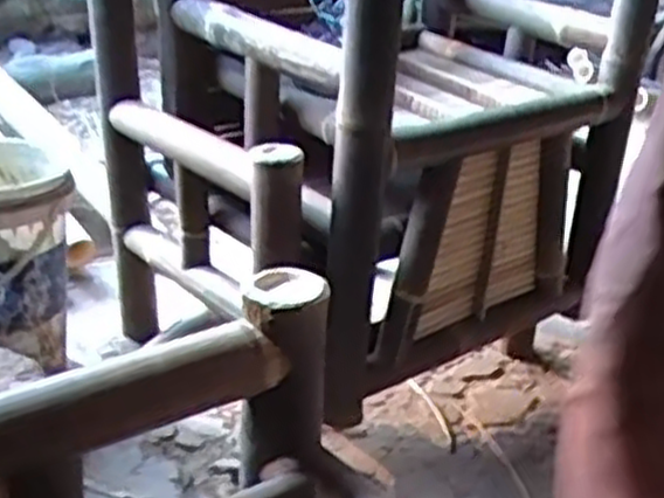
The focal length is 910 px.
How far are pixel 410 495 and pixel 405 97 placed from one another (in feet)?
1.955

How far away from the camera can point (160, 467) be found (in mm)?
1325

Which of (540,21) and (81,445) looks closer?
(81,445)

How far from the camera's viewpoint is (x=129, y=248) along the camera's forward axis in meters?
1.567

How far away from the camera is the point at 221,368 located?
28.54 inches

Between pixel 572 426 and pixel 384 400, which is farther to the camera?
pixel 384 400

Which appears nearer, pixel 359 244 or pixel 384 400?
pixel 359 244

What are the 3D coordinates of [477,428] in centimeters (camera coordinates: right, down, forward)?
(24.1, 29.7, 148.7)

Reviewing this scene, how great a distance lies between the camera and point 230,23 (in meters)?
1.350

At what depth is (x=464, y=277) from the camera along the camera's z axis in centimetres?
144.6

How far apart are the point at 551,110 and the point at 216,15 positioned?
52.0 cm

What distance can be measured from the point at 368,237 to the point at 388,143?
15.0cm

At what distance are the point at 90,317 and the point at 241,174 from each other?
425mm

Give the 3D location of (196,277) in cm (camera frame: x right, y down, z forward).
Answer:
(-20.4, 4.4, 141.2)

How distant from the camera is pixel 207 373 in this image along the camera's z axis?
2.357ft

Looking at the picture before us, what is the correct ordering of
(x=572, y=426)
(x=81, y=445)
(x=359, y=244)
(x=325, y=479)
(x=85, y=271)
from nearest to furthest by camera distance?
(x=572, y=426)
(x=81, y=445)
(x=325, y=479)
(x=359, y=244)
(x=85, y=271)

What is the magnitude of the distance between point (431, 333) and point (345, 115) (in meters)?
0.443

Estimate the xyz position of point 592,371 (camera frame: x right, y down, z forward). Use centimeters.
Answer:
(11.6, 5.5, 39.8)

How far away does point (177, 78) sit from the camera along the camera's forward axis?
144.7 cm

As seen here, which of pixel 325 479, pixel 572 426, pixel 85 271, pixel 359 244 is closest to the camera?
pixel 572 426

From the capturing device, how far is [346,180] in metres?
1.205

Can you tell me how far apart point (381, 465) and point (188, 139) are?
1.999ft

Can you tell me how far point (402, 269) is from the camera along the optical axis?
1349 millimetres
